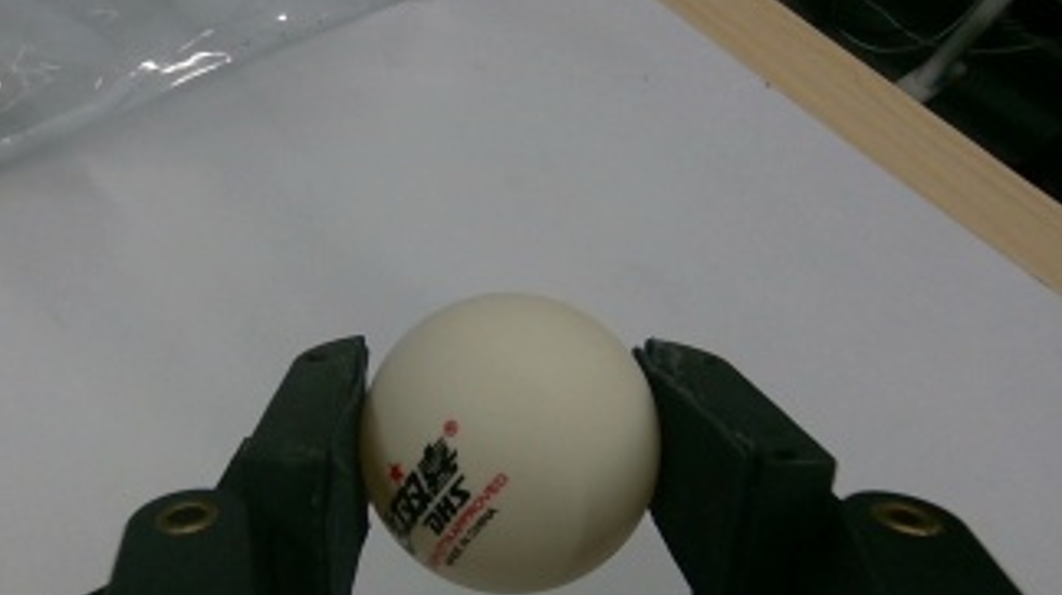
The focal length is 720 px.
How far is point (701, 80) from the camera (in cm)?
31.3
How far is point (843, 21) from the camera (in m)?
1.465
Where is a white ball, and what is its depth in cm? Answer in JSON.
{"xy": [507, 422], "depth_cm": 7.4}
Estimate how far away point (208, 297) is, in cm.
22.2
